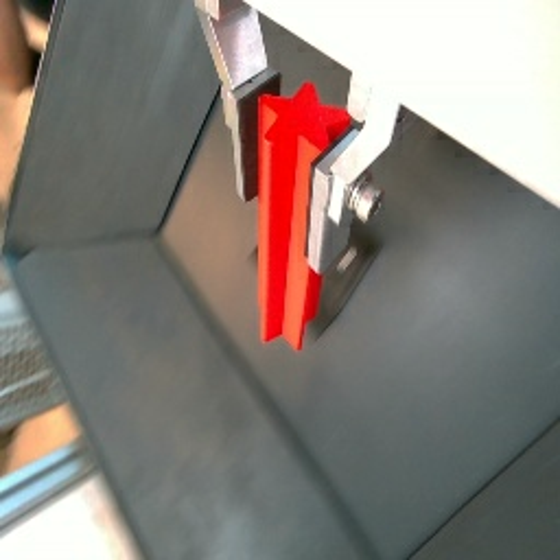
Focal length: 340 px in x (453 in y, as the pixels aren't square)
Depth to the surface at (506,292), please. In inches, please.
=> That's 13 in.
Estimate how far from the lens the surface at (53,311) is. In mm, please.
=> The surface at (53,311) sits about 513 mm away.
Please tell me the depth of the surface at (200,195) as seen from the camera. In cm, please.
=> Roughly 52 cm.
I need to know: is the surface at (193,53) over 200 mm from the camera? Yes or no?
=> yes
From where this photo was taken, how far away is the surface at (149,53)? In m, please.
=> Somewhere near 0.46 m.
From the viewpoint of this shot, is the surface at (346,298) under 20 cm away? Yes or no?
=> no
